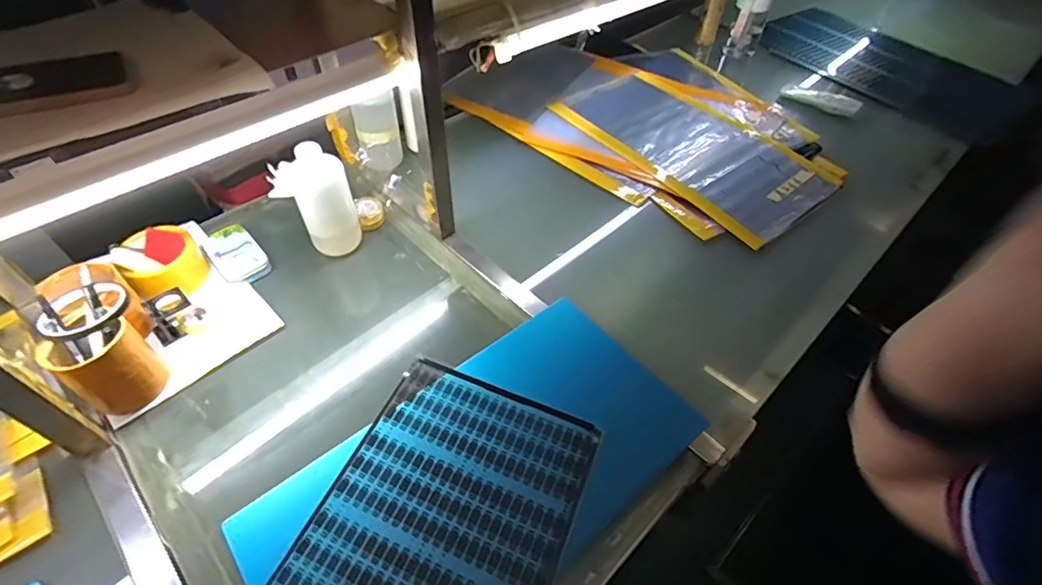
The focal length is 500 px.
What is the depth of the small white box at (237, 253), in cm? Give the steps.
Edge pixels: (217, 230), (256, 281)
True size: about 9.5 cm
Size in pixels = sqrt((256 - 217)^2 + (281 - 230)^2) = 64 px
Distance from the camera = focal length * true size / size in pixels = 500 * 9.5 / 64 = 74.2 cm
